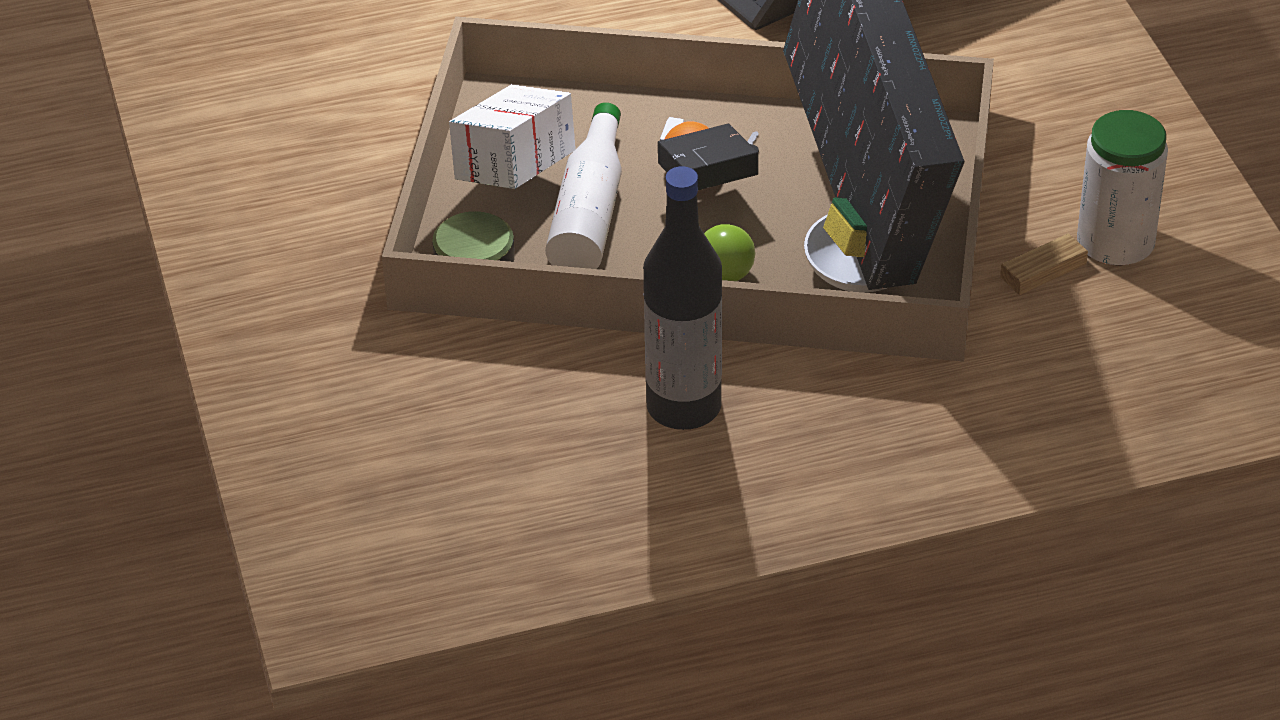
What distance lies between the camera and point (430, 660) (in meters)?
2.84

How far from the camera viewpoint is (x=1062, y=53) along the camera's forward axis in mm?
3452

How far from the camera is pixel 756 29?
11.448 ft

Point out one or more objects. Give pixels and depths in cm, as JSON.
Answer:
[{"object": "jar", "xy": [1122, 187], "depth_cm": 311.5}, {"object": "block", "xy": [1043, 264], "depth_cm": 317.2}]

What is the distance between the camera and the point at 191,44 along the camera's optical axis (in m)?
3.49

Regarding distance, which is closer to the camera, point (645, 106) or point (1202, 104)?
point (645, 106)

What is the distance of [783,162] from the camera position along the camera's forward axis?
332.1 centimetres

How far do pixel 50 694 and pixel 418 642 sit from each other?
42.41 inches

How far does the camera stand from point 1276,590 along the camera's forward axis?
3.86 meters

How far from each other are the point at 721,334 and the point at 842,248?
0.20 m

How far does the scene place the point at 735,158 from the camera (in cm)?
319.7

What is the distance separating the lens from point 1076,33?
3477mm

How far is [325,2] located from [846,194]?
74.3 centimetres

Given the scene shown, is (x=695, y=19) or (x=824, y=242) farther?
(x=695, y=19)

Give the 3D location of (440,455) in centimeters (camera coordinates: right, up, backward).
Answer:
(-19.8, -9.5, -301.7)

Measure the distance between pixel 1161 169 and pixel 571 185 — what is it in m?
0.61

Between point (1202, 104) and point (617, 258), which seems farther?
point (1202, 104)

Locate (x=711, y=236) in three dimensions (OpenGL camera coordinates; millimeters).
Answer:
(74, 128, -3151)
